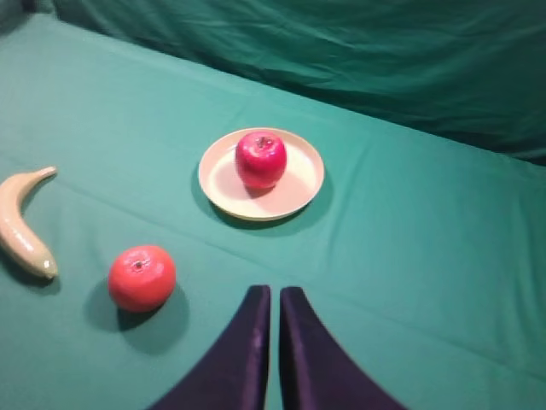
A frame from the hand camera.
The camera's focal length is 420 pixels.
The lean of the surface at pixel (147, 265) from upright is 77°.
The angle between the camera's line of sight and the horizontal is 50°.
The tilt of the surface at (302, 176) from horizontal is 9°.
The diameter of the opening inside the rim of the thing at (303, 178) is 7.0 inches.
